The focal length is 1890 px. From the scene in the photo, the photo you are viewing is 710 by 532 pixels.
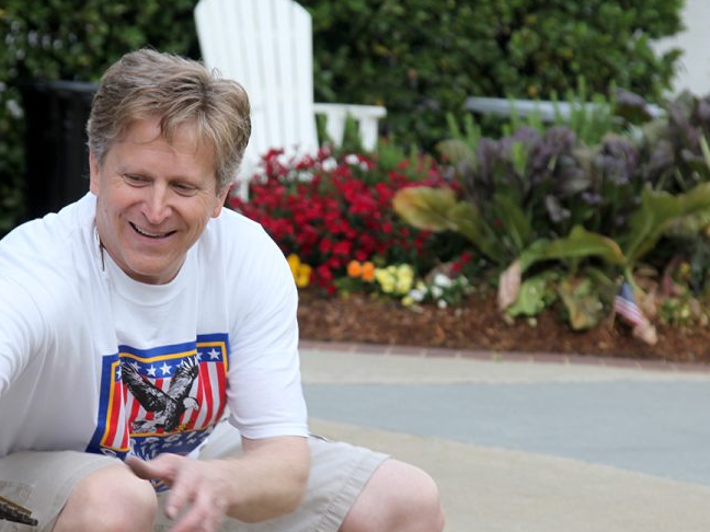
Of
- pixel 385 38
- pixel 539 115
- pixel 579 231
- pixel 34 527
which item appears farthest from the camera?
pixel 385 38

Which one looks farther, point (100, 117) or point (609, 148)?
point (609, 148)

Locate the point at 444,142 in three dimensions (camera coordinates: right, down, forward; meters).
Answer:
(0.40, -0.56, 8.58)

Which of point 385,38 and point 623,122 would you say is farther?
point 385,38

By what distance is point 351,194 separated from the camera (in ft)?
28.8

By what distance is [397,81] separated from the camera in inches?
453

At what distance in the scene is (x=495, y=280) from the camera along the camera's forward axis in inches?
333

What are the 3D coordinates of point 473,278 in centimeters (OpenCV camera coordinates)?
(54, 6, 856)

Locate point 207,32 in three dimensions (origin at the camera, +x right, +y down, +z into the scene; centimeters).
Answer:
(-77, -123, 994)

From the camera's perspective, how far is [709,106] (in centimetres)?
871

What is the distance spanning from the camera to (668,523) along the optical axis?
5164 mm

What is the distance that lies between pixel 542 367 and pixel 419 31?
4.23 meters

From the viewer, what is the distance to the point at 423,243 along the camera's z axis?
877 centimetres

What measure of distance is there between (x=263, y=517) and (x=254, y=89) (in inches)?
267

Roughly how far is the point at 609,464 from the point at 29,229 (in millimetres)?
2976

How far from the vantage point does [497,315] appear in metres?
8.19

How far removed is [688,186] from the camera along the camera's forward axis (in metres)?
8.51

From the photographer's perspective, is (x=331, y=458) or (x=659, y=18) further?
(x=659, y=18)

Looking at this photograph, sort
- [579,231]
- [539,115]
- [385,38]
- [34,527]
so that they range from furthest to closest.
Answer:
[385,38], [539,115], [579,231], [34,527]

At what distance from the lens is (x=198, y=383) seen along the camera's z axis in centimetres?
334

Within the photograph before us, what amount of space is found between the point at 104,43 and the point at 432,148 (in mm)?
2194

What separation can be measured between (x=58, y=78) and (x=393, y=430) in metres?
5.17

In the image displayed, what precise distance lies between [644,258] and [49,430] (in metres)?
5.51
